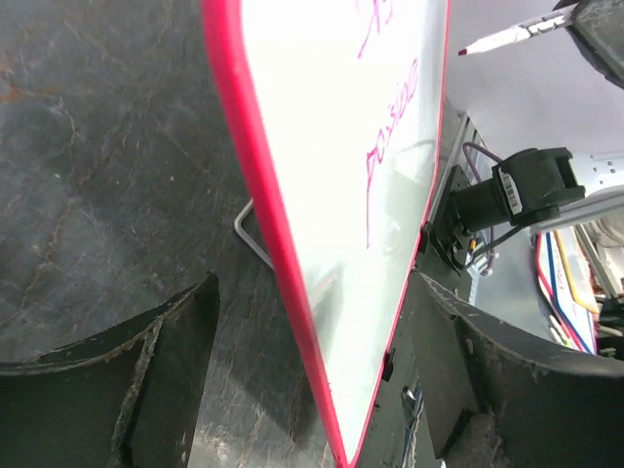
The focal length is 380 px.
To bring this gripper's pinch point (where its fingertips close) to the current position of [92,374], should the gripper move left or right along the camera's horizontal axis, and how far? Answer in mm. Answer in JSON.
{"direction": "left", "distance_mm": 37}

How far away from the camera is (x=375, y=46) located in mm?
152

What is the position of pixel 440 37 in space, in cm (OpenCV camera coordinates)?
(10.4, -16.9, 32.4)

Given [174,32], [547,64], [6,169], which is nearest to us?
[6,169]

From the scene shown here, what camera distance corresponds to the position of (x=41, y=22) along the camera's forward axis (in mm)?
212

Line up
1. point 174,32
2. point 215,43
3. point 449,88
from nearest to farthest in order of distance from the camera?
1. point 215,43
2. point 174,32
3. point 449,88

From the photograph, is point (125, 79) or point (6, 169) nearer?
point (6, 169)

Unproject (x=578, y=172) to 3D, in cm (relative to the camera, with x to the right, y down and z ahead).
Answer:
(30.7, -7.4, 44.5)

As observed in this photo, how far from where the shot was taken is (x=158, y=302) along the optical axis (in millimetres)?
212

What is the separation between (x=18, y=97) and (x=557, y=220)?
809mm

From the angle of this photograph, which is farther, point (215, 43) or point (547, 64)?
point (547, 64)

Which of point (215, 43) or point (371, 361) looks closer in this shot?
point (215, 43)

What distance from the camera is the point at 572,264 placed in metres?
0.929

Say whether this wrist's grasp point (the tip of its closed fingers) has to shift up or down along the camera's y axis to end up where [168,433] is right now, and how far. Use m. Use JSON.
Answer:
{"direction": "down", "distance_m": 0.032}

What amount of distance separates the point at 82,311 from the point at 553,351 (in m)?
0.195

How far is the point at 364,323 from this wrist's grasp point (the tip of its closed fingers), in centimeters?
7.4

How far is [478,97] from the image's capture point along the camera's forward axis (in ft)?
2.352

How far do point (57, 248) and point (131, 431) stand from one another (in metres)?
0.142

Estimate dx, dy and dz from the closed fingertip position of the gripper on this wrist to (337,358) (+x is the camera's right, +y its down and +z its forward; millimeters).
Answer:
(11, 35, 20)

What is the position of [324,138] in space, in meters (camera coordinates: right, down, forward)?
(0.002, -0.029, 0.116)

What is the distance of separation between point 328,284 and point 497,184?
0.408 meters

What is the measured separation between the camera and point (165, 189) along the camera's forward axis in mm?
235

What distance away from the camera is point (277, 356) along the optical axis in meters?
0.257

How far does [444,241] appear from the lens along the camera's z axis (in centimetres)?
47.3

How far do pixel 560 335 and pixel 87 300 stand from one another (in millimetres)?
807

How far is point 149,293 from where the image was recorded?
0.209 metres

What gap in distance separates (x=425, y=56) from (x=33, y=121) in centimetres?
24.1
